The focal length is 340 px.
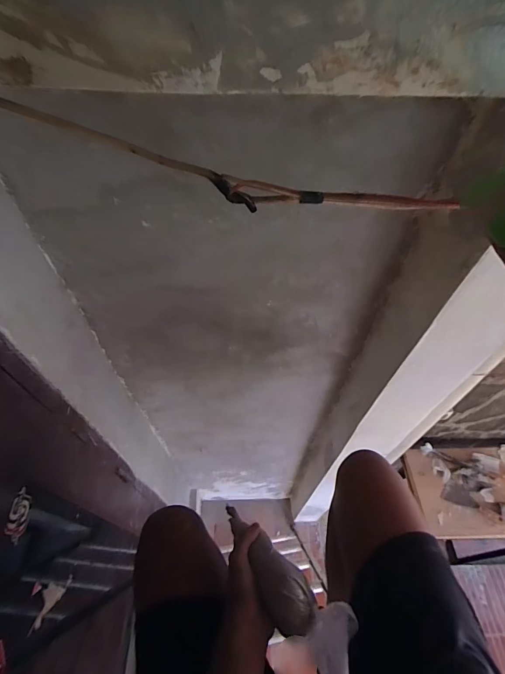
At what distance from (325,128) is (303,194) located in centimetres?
20.0

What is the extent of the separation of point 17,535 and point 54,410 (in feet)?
0.643

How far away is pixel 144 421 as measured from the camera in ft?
3.882

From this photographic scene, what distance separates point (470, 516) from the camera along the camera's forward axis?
3.931 ft

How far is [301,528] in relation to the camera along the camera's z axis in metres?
2.083

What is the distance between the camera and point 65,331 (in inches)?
26.62

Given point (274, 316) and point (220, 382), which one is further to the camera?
point (220, 382)

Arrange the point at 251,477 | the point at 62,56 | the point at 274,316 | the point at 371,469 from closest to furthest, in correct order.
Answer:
the point at 62,56 → the point at 371,469 → the point at 274,316 → the point at 251,477

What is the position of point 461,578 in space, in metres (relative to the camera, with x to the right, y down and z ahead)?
(1.296, 1.491, 2.120)

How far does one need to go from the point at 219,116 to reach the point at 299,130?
0.108 m

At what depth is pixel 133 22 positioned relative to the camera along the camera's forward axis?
258mm

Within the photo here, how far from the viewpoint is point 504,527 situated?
46.39 inches

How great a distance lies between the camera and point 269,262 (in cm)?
66.0

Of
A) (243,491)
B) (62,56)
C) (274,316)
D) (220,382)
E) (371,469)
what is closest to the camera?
(62,56)

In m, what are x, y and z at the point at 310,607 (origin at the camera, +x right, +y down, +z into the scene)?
(0.072, 0.336, 0.426)

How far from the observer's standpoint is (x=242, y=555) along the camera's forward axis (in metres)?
0.443

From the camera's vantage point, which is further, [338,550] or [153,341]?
[153,341]

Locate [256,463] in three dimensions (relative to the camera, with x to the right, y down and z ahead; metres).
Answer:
(0.020, 0.617, 1.672)

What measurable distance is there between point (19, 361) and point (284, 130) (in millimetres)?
519

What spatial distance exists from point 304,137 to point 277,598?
0.592 meters

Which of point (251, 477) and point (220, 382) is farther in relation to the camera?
point (251, 477)

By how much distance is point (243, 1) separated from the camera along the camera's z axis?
251 mm

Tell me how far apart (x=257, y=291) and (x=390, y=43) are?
473mm
